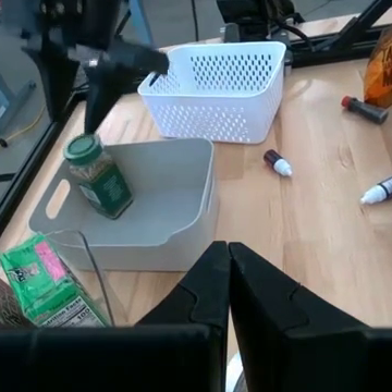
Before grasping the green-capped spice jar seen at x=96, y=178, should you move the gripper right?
nope
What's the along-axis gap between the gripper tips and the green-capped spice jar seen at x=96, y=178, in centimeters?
30.1cm
